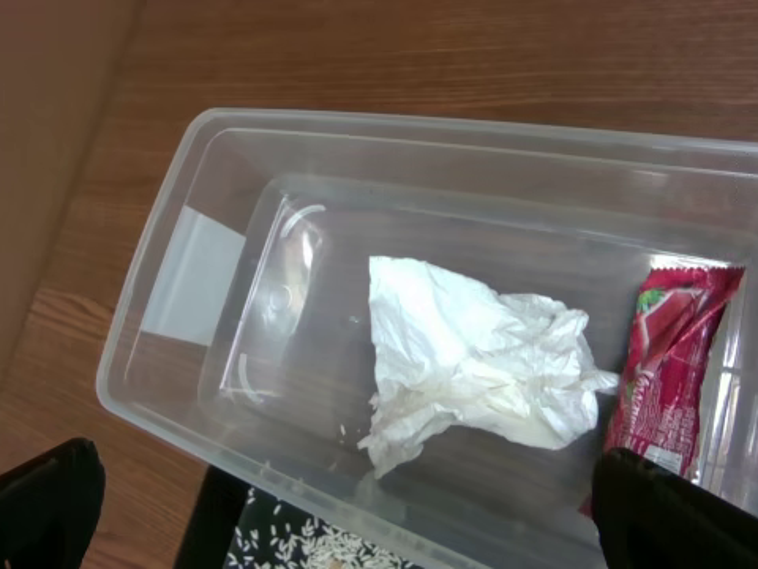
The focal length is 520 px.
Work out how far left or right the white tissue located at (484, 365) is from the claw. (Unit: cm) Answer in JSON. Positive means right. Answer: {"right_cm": 7.1}
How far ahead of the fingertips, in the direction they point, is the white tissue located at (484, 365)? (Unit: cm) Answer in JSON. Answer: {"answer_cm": 15.5}
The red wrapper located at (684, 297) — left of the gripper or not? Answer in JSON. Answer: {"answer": false}
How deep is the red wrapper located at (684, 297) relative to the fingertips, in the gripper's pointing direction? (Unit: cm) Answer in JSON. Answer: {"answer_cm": 15.5}
